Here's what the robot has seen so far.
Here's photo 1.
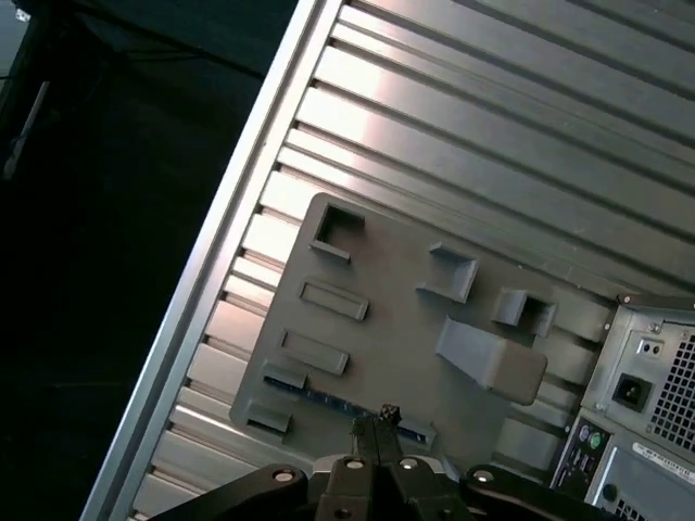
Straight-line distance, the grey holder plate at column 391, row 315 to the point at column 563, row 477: 18.8 cm.
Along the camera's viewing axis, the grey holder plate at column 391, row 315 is 36.0 cm out.
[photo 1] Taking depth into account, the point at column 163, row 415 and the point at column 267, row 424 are 9.8 cm apart.
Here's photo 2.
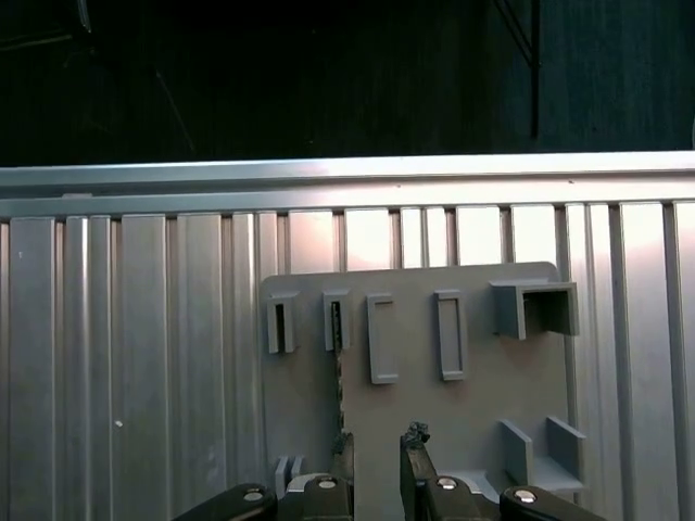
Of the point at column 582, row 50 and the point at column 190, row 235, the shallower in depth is the point at column 190, row 235.
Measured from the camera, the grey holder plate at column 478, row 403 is 29.5 cm away.
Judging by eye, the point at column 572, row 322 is 26.1 cm from the camera.
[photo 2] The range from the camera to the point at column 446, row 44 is 113.7 cm.
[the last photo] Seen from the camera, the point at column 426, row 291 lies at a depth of 29.8 cm.
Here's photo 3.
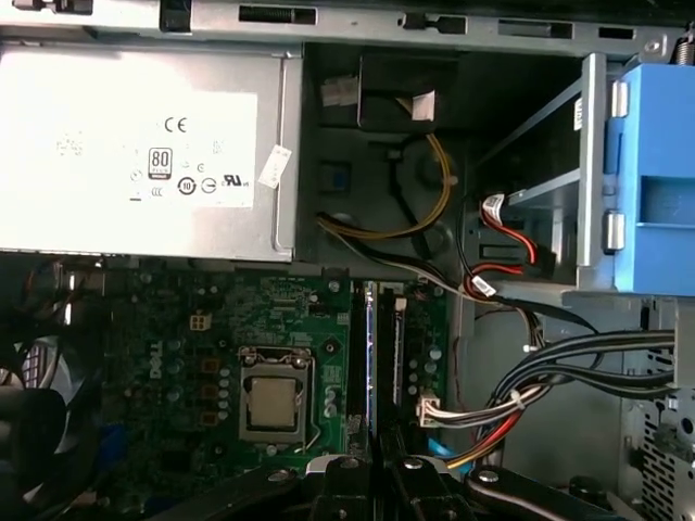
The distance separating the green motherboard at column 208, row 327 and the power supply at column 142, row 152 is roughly 16.3 cm.
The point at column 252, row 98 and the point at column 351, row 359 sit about 19.1 cm from each other.
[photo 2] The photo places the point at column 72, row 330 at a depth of 30.0 cm.
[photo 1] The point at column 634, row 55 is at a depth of 37.5 cm.
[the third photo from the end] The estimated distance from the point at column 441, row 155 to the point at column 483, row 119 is 5.0 cm.
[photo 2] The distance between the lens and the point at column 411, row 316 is 29.6 cm.
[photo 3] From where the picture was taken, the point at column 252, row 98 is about 15.9 cm away.
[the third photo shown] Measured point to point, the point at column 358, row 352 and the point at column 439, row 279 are 7.5 cm apart.
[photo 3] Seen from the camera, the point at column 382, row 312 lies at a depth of 28.9 cm.
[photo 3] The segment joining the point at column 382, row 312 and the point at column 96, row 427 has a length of 18.6 cm.
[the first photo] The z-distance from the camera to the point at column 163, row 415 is 36.2 cm.
